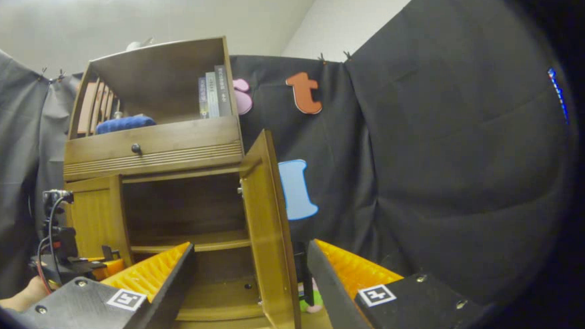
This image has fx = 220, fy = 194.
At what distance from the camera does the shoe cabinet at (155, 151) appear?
43.3 cm
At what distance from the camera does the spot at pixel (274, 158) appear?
25.2 cm
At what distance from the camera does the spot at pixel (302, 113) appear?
104.4 cm
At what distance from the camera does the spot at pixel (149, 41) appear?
56.9 cm
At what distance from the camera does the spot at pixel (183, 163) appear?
45.5 cm
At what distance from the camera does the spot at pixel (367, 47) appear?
106.2 cm
